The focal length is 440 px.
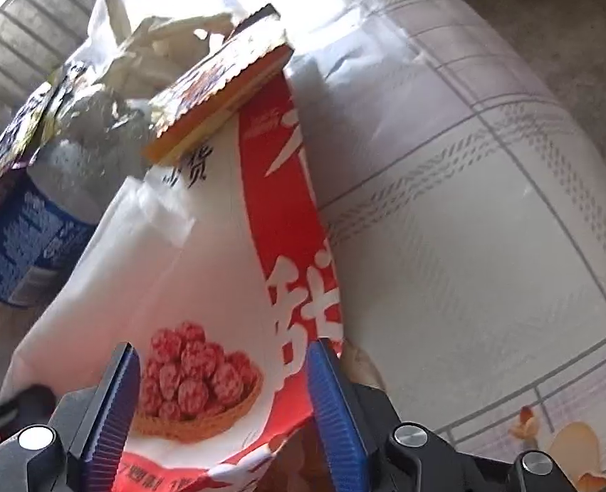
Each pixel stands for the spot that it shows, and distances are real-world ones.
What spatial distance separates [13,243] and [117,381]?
0.180m

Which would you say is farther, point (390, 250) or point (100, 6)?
point (100, 6)

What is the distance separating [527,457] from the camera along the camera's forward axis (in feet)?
0.228

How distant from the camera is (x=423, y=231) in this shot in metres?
0.156

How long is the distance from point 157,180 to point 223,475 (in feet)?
0.427

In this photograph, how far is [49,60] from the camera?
2.017m

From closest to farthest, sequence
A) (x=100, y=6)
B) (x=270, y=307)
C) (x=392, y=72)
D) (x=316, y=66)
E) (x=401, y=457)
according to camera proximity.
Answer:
(x=401, y=457) < (x=270, y=307) < (x=392, y=72) < (x=316, y=66) < (x=100, y=6)

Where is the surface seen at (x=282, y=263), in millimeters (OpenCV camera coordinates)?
(-8, 7, 161)

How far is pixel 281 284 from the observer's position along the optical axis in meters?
0.160

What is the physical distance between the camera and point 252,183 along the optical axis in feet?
0.544

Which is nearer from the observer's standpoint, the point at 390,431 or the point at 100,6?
the point at 390,431

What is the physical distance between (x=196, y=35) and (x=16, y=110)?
257.4cm

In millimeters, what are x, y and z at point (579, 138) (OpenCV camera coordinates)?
(124, -46, 161)

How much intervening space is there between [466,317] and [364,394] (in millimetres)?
57

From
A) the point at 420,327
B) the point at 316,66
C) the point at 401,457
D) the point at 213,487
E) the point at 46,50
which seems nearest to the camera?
the point at 401,457

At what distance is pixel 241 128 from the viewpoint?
0.576 feet

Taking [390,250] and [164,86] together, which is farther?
[164,86]

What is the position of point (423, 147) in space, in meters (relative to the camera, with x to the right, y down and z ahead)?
(0.050, -0.039, 0.171)

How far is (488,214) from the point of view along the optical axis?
14.6 centimetres

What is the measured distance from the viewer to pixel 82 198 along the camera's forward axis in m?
0.224

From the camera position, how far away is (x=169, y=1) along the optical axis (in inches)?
15.46

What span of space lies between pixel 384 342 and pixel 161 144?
123mm

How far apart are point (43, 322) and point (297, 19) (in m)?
0.231
